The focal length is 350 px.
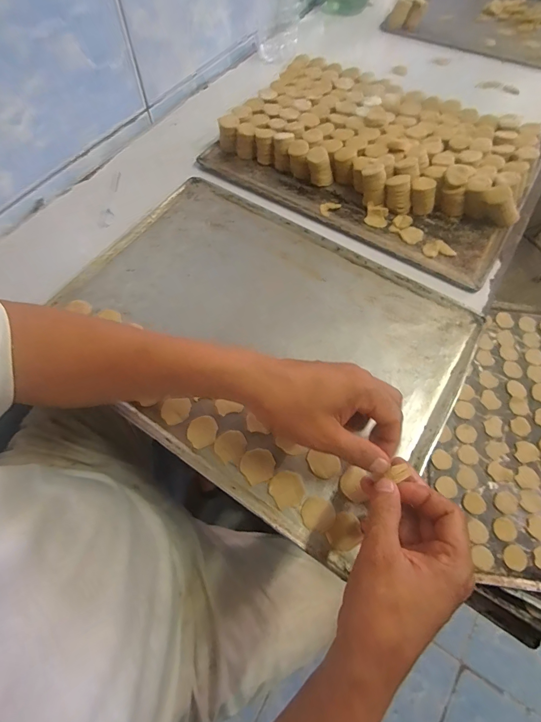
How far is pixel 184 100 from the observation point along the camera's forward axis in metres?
0.63

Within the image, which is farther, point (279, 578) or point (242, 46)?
point (242, 46)

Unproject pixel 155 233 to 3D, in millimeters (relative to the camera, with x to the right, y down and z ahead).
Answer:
(-159, -177, 483)

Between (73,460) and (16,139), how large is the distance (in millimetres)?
423

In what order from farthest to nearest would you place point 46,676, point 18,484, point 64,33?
point 64,33
point 18,484
point 46,676

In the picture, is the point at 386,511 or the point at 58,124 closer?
the point at 386,511

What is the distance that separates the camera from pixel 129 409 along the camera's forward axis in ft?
1.19

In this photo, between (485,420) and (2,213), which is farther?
(485,420)

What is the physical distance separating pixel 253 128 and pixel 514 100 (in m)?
0.49

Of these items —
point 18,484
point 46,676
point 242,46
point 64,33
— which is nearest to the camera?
point 46,676

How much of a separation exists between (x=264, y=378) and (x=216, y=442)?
0.401 ft

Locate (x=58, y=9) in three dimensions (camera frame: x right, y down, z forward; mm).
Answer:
(-256, -424, 419)

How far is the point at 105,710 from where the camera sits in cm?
22.9

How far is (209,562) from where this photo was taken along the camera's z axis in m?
0.47

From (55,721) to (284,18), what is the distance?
1040 millimetres

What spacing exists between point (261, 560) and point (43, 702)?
12.65 inches

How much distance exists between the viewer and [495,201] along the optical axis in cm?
46.3

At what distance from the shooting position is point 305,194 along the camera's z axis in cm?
52.0

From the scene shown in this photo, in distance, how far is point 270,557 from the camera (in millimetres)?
502

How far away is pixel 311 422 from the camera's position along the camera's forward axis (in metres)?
0.26

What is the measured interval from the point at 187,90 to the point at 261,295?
46.8cm

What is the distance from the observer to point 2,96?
16.17 inches

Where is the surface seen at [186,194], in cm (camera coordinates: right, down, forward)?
(-12.3, -24.3, 50.9)
